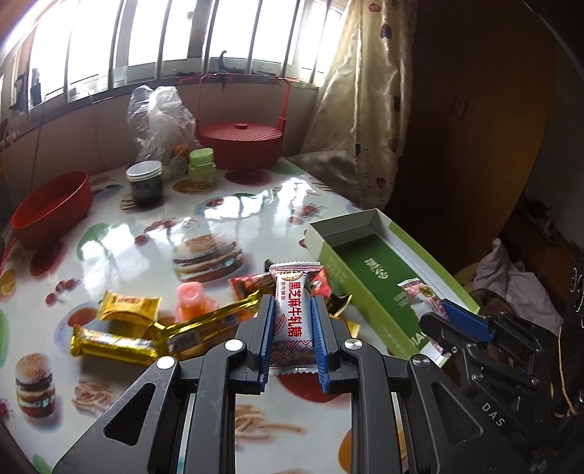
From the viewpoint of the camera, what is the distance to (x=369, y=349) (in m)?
0.074

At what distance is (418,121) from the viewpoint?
71.9 centimetres

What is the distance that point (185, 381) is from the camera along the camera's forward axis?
63mm

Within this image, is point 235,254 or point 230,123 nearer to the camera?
point 235,254

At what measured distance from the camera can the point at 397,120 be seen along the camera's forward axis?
2.016 feet

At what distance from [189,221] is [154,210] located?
0.260 ft

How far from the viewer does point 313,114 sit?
0.733 metres

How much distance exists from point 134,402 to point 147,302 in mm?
172

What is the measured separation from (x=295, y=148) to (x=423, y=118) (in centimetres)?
56.1

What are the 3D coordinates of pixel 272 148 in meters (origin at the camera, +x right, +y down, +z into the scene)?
(-0.042, -0.230, 0.501)

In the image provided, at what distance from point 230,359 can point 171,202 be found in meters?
0.353

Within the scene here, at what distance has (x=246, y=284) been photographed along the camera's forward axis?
235mm

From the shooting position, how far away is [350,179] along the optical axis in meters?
0.709

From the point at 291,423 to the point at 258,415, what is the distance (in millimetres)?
29

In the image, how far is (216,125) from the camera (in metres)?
0.506

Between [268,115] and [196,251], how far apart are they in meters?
0.583

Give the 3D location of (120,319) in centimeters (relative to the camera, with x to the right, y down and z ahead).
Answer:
(-17.8, 7.8, 17.7)

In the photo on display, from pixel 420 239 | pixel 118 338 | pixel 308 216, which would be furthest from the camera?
pixel 420 239

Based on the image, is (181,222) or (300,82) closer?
(181,222)

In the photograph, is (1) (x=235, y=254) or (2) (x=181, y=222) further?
(2) (x=181, y=222)

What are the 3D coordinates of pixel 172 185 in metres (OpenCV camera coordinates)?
(-0.235, -0.120, 0.396)

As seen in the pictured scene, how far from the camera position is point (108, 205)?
1.046 feet

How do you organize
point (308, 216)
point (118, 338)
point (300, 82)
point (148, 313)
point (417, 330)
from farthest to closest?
1. point (300, 82)
2. point (308, 216)
3. point (417, 330)
4. point (148, 313)
5. point (118, 338)
